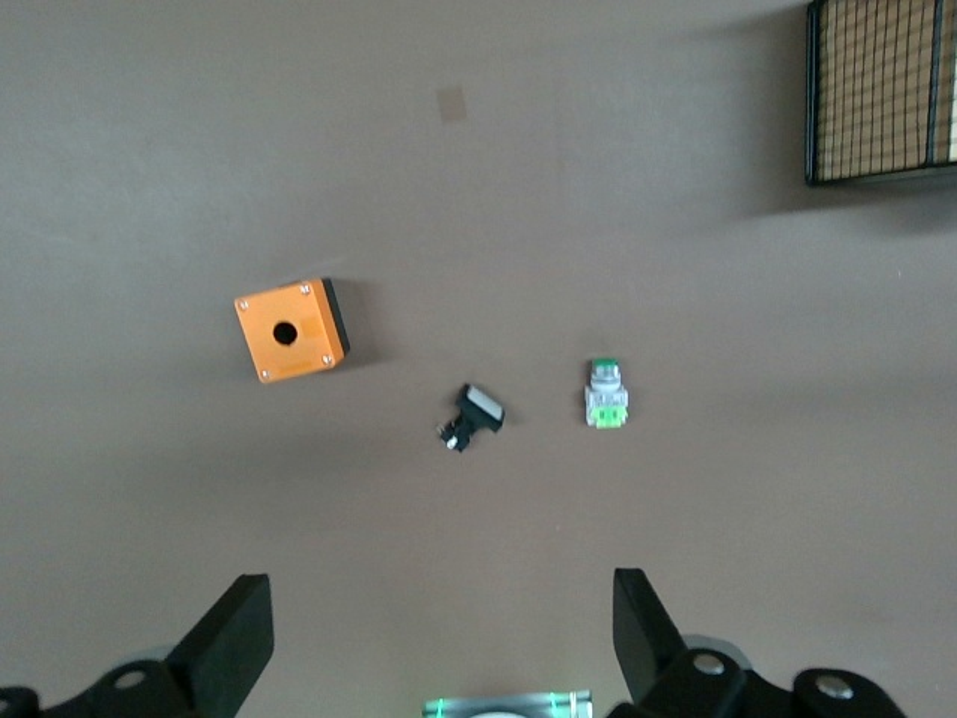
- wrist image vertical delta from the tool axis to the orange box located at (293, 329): 63 millimetres up
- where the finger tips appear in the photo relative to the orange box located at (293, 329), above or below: below
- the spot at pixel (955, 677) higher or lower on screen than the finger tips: lower
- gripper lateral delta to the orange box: 159 millimetres to the left
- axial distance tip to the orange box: 358 millimetres
